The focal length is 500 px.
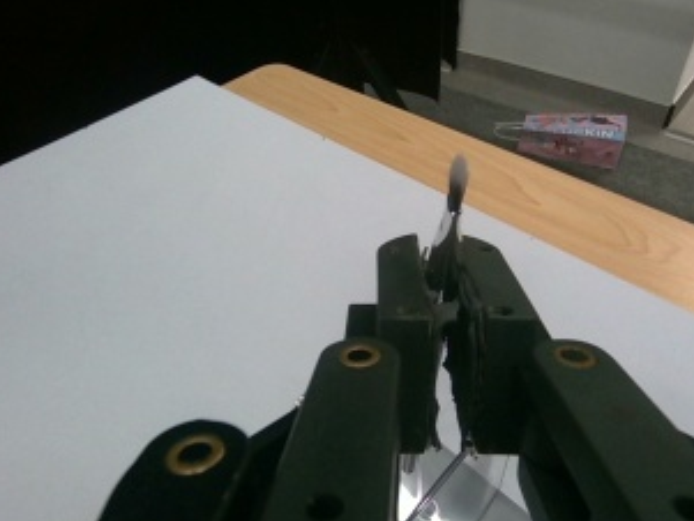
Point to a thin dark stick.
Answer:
(450, 227)

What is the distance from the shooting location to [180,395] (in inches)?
10.66

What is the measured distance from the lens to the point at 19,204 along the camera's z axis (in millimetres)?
410

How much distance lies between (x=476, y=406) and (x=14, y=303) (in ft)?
1.139

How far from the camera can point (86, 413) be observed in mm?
271

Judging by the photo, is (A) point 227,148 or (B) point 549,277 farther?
(A) point 227,148

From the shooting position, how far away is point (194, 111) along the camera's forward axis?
0.485 meters

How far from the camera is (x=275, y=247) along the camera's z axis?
34.2 centimetres

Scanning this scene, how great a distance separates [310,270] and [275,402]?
3.60 inches

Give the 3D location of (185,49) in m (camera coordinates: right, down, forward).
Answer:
(-0.342, -0.452, 1.093)

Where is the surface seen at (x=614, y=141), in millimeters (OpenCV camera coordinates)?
(734, -326, 1313)

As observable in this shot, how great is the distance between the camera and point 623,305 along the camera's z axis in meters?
0.273

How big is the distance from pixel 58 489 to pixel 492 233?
274mm

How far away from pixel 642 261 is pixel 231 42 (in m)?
1.104

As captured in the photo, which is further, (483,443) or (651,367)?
(651,367)

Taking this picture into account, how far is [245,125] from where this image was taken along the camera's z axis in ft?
1.501

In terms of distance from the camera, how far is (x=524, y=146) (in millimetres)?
1468

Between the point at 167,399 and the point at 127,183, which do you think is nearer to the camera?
the point at 167,399
